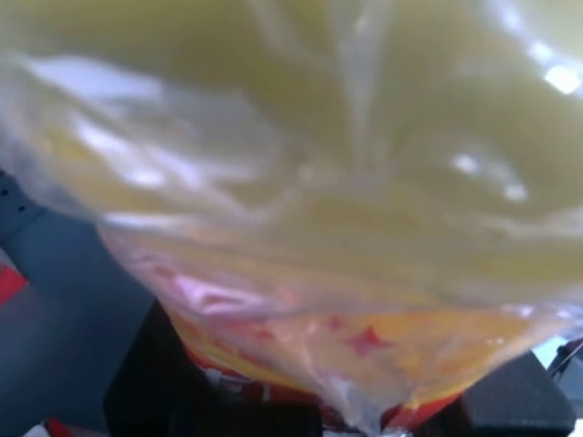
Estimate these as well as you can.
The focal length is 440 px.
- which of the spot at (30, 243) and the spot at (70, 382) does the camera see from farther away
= spot at (30, 243)
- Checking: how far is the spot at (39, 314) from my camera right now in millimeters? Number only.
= 316
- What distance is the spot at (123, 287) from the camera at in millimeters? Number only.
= 330
